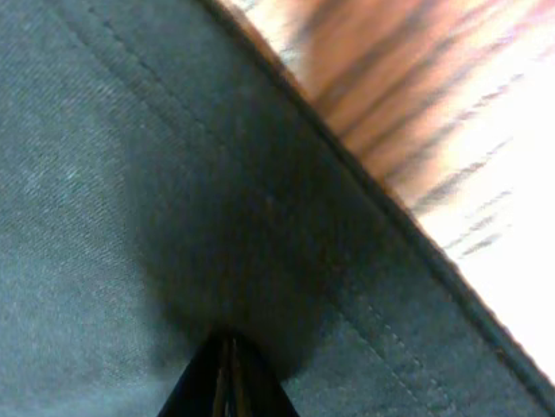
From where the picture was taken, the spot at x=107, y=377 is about 10 cm away.
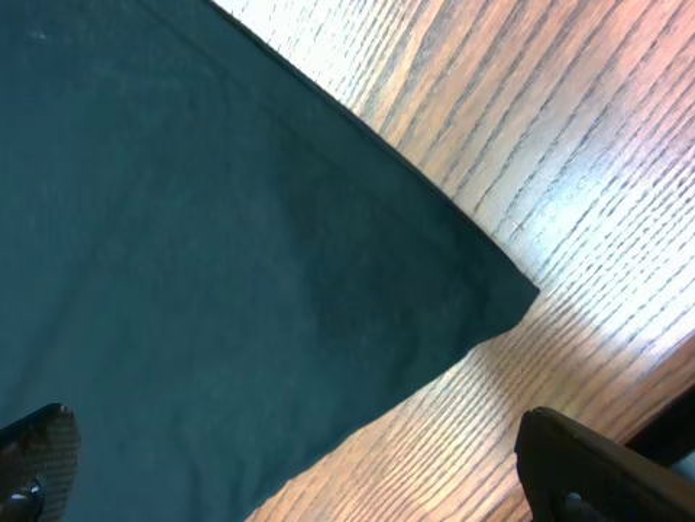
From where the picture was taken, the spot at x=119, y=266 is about 23 cm away.
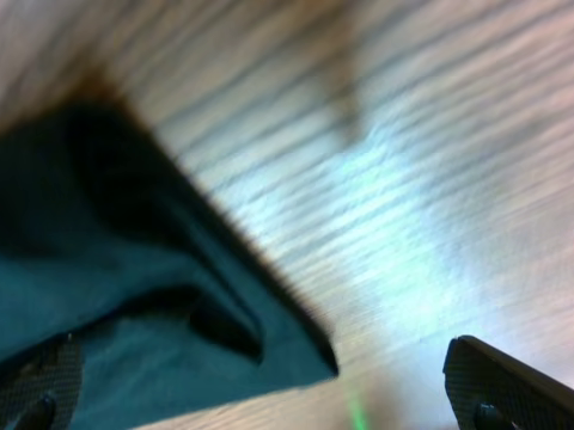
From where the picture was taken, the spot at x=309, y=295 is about 16 cm away.
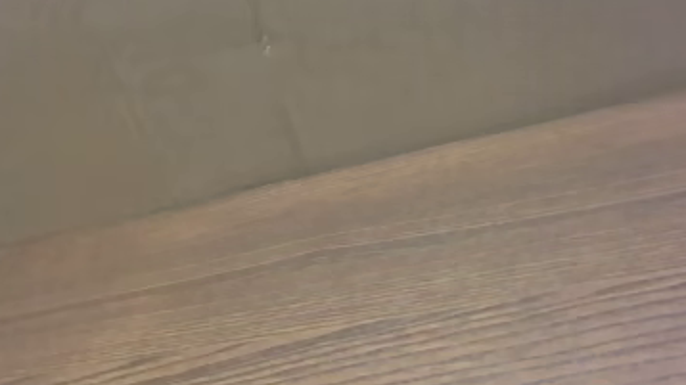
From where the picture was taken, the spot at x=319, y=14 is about 58 cm away.
